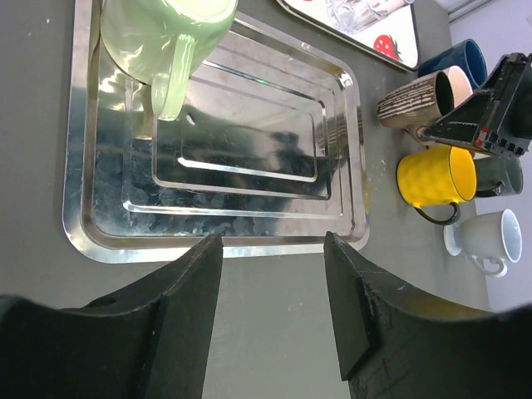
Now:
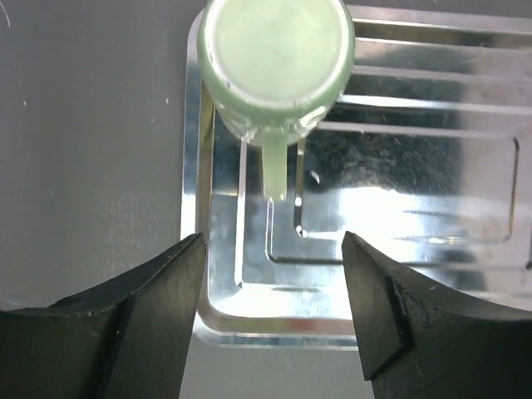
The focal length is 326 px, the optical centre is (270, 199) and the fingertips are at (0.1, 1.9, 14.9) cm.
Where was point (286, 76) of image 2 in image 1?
out of view
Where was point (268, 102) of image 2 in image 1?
[185, 10]
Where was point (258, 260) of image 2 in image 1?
[144, 183]
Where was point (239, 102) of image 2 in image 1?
[163, 5]
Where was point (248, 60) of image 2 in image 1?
out of view
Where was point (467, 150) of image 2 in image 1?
[286, 116]
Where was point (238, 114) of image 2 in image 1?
[154, 21]
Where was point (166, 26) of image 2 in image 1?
out of view
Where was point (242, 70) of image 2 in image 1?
out of view
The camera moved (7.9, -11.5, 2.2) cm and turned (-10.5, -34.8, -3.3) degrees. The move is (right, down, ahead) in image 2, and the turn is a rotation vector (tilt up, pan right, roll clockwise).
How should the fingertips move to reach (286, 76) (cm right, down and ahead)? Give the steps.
Same point in image 1: out of view, so can't triangulate
Depth by eye ≈ 15.8 cm
Right of the camera = (x - centre x) · depth / focal length = (286 - 270) · 15.8 / 326 = 0.8 cm
Down from the camera = (y - centre y) · depth / focal length = (76 - 199) · 15.8 / 326 = -6.0 cm
From the fingertips = (right, down, depth) - fingertips = (0.8, -6.0, 15.8) - (0.1, 1.9, 14.9) = (0.7, -7.9, 0.9) cm
Between the fingers? no
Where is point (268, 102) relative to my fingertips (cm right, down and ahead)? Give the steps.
Same point in image 1: (185, 10)
Lens distortion: small
Without the rotation = (185, 10) rotated by (10.5, 34.8, 3.3) degrees = (409, -92)
Parallax in y = -92 - 102 = -194 px
Pixels from centre = -92 - 199 = -291 px
Depth = (focal length · move down - pixels from centre · move ahead) / parallax = (326 · (-11.5) - (-291) · 2.2) / (-194) = (-3749 - (-640.2)) / (-194) = -3108.8 / (-194) = 16.0 cm
Right of the camera = (x - centre x) · depth / focal length = (268 - 270) · 16.0 / 326 = -0.1 cm
Down from the camera = (y - centre y) · depth / focal length = (102 - 199) · 16.0 / 326 = -4.8 cm
From the fingertips = (right, down, depth) - fingertips = (-0.1, -4.8, 16.0) - (0.1, 1.9, 14.9) = (-0.2, -6.7, 1.1) cm
Between the fingers? no
